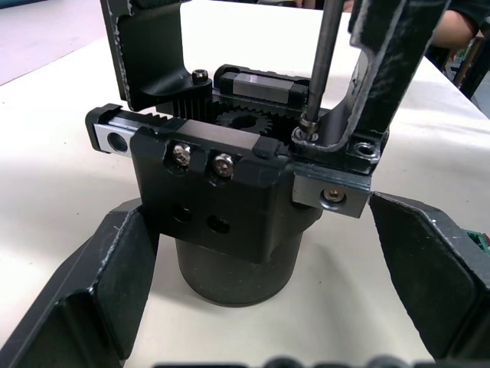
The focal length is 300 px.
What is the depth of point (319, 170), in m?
0.069
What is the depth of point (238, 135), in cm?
7.3
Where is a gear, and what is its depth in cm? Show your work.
Position in the image: (247, 120)
Edge pixels: (220, 114), (271, 126)
Apparent size = √((271 − 220)² + (126 − 114)²) = 52 px
Real size ≈ 1.7 cm
Depth = focal length × real size ÷ apparent size = 300 × 1.7 ÷ 52 = 9.8 cm
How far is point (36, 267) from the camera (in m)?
0.112
